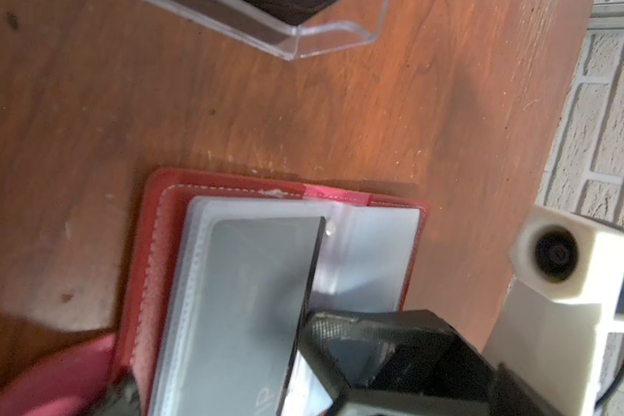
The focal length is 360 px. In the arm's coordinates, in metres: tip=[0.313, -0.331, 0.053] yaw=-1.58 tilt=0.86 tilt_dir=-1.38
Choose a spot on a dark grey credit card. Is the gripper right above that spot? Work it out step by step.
Dark grey credit card: pixel (245, 294)
Spot straight below the gripper: (236, 333)
Gap right in the image ≈ 0.005 m
Gap up in the image ≈ 0.012 m
Image right, in the arm's axes = (cos(yaw), sin(yaw)) = (cos(-1.58), sin(-1.58)) = (-0.009, -1.000)
Image up, in the arm's axes = (-sin(yaw), cos(yaw)) = (1.000, -0.009)
Move = gap right · image right + gap up · image up = 0.005 · (-0.009, -1.000) + 0.012 · (1.000, -0.009) = (0.012, -0.005) m
Goal = tip + move = (0.313, -0.331) + (0.012, -0.005) = (0.325, -0.336) m
Length of the move = √(0.012² + (-0.005)²) = 0.013 m
Lined up (within 0.02 m)? 0.013 < 0.02, so yes
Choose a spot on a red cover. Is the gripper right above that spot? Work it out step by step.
Red cover: pixel (170, 206)
Spot straight below the gripper: (236, 333)
Gap right in the image ≈ -0.012 m
Gap up in the image ≈ 0.043 m
Image right, in the arm's axes = (cos(yaw), sin(yaw)) = (cos(-1.58), sin(-1.58)) = (-0.009, -1.000)
Image up, in the arm's axes = (-sin(yaw), cos(yaw)) = (1.000, -0.009)
Move = gap right · image right + gap up · image up = -0.012 · (-0.009, -1.000) + 0.043 · (1.000, -0.009) = (0.043, 0.012) m
Goal = tip + move = (0.313, -0.331) + (0.043, 0.012) = (0.356, -0.319) m
Length of the move = √(0.043² + 0.012²) = 0.045 m
Lined up (within 0.02 m)? 0.045 ≥ 0.02, so no
